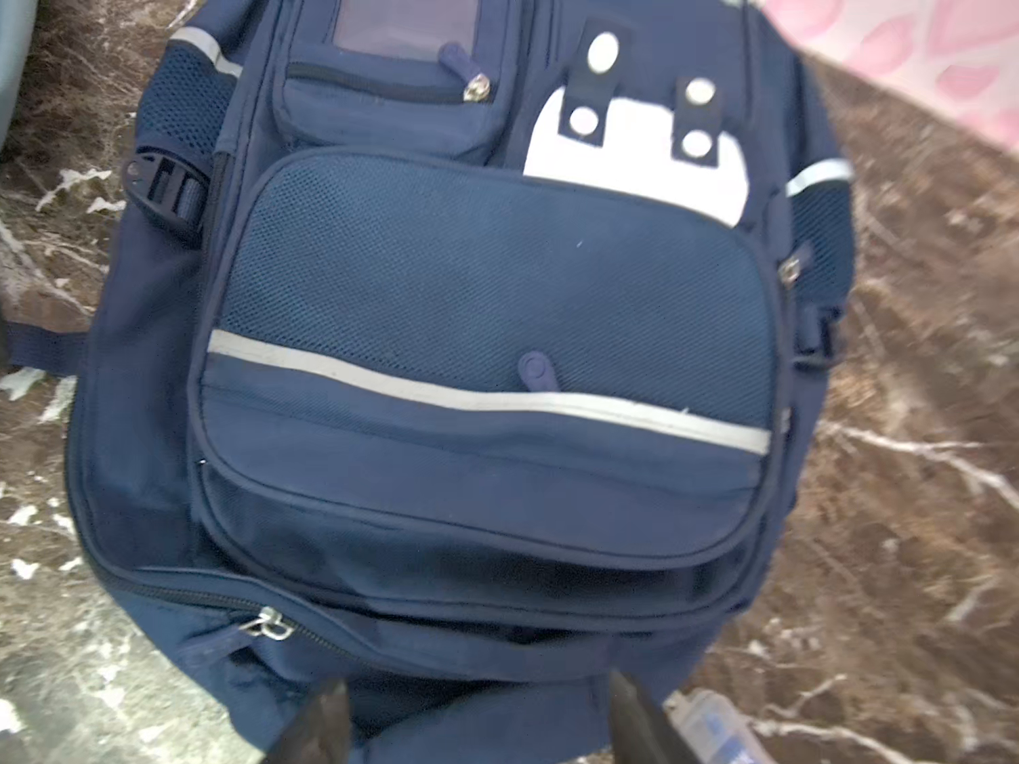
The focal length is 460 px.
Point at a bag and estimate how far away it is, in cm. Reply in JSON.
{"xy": [459, 359], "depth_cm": 19.2}
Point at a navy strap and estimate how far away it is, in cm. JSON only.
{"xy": [43, 348], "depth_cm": 23.8}
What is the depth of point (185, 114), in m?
0.24
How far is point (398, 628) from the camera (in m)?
0.16
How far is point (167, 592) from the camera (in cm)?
15.6
